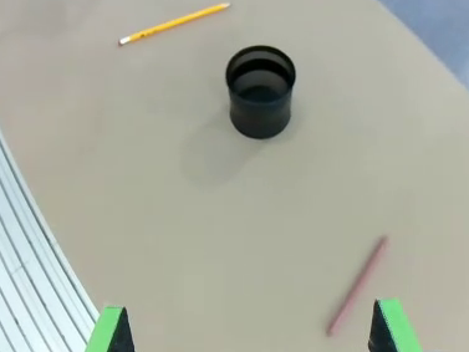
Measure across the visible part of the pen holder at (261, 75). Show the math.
True size ≈ 11.9 cm
Edge pixels: (260, 46), (260, 138)
Apparent size = 138 − 46 = 92 px
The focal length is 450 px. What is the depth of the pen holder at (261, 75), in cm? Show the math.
Distance = focal length × true size / apparent size = 450 × 11.9 / 92 = 58.2 cm
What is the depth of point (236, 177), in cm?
58.1
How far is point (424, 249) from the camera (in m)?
0.544
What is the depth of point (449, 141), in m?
0.588
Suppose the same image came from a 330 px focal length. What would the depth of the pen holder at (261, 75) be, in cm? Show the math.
Distance = focal length × true size / apparent size = 330 × 11.9 / 92 = 42.7 cm
